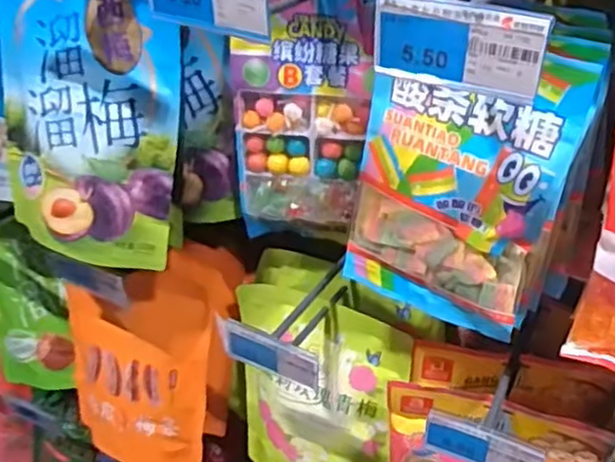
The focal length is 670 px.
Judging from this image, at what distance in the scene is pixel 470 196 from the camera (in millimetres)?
419

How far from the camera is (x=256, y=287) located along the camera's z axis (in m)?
0.67

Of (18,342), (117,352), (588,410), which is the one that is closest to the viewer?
(588,410)

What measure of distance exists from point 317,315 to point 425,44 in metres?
0.33

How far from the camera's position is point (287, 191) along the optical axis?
586 mm

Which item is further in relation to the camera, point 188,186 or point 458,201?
point 188,186

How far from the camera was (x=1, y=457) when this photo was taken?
42.74 inches

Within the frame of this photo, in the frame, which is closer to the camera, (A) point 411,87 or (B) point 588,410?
(A) point 411,87

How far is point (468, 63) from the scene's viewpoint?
0.33m

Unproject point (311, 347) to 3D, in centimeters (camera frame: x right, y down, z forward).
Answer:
(0.4, 11.3, 64.6)

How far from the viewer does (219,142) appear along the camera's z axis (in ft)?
1.94

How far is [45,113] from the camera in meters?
0.55

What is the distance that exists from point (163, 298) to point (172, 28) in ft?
0.92

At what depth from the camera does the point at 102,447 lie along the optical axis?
749 millimetres

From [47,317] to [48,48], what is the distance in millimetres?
375

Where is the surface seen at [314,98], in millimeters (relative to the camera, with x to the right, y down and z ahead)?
(6, -103, 534)

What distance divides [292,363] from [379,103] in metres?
0.21

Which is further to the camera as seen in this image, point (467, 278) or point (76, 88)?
point (76, 88)

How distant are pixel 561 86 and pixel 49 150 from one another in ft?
1.30

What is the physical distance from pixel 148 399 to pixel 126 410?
0.101 ft

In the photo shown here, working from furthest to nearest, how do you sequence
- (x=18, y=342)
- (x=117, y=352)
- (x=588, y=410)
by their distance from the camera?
(x=18, y=342)
(x=117, y=352)
(x=588, y=410)

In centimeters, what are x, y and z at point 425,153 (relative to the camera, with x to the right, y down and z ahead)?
(7.5, -4.9, 43.3)

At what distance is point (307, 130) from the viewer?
550 millimetres
